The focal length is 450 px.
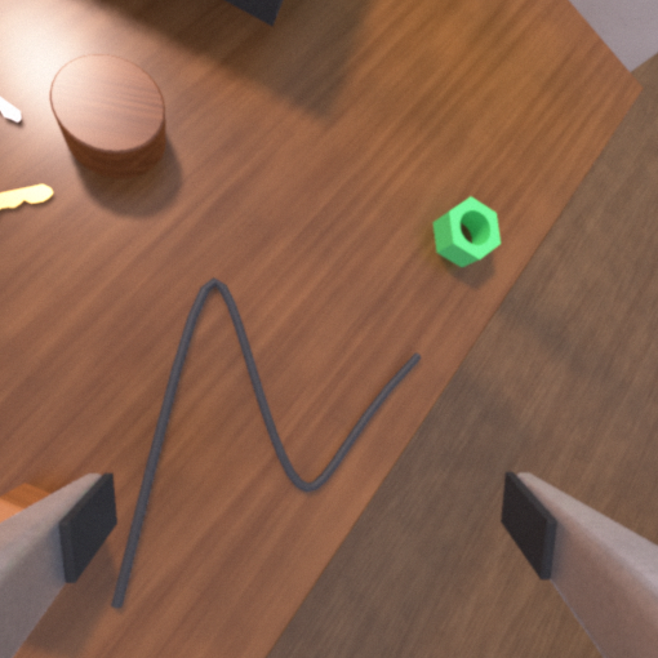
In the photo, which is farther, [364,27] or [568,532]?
[364,27]

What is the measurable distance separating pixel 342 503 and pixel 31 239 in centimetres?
23.0

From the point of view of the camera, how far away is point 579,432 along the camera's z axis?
1156 mm

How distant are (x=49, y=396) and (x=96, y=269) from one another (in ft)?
0.236

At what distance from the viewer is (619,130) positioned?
54.00 inches

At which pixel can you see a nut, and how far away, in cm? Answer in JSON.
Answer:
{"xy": [478, 229], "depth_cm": 32.5}

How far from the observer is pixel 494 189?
1.137ft

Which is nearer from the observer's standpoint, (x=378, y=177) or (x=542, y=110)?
(x=378, y=177)

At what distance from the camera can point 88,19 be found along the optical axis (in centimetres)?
26.4

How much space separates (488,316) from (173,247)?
0.723ft

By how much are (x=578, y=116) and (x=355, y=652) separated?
3.221 ft

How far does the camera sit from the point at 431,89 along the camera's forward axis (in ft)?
1.117

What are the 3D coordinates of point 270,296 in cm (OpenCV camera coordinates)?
(-3.6, -2.0, 27.6)

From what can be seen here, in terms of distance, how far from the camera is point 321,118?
30.6cm

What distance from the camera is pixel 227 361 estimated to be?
262mm

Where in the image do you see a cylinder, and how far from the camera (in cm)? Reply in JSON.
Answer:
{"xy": [110, 115], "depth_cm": 23.1}

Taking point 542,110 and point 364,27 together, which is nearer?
point 364,27

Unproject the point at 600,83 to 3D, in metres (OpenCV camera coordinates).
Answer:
(0.239, -0.217, 0.403)

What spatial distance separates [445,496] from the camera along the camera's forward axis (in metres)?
1.005
